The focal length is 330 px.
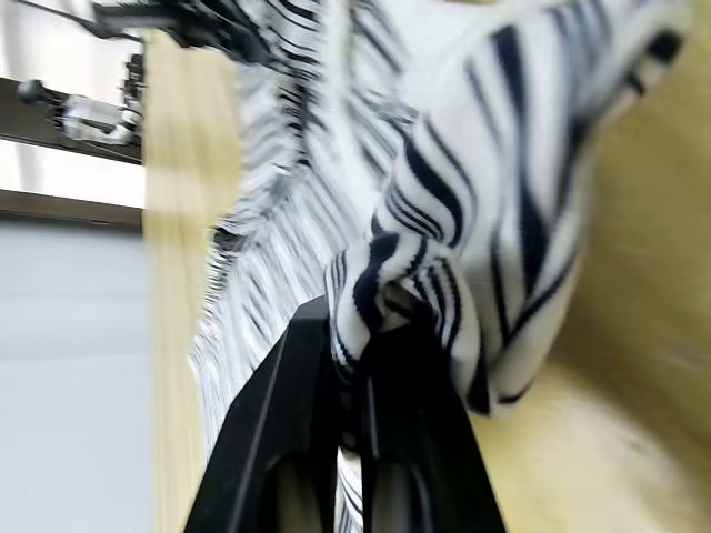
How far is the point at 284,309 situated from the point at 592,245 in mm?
166

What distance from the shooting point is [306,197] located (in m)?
0.189

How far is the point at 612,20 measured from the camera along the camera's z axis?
70 mm

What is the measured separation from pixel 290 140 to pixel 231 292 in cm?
15.1

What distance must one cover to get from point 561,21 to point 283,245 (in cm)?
16.8

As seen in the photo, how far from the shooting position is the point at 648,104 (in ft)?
0.231

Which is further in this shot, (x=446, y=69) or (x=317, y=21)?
(x=317, y=21)

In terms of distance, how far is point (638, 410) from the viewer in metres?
0.072

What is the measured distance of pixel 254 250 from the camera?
0.246 metres

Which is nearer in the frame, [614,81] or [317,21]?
[614,81]

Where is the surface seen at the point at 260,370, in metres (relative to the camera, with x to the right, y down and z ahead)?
(-0.018, 0.016, 0.062)

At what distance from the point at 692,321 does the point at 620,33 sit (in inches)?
2.42

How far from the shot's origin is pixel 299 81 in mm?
184

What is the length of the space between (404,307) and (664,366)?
0.183 ft

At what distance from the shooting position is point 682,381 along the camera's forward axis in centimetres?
6.7

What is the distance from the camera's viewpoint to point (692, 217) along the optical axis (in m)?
0.066

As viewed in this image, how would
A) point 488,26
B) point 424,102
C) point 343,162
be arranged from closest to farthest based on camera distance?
point 488,26 < point 424,102 < point 343,162

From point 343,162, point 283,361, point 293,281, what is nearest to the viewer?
point 283,361

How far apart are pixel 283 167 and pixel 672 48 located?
0.582ft

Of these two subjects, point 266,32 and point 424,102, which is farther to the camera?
point 266,32

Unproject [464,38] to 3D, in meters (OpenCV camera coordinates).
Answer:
(0.031, -0.072, 0.098)

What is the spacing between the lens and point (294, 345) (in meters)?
0.063

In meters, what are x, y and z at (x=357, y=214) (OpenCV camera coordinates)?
(-0.001, -0.032, 0.151)
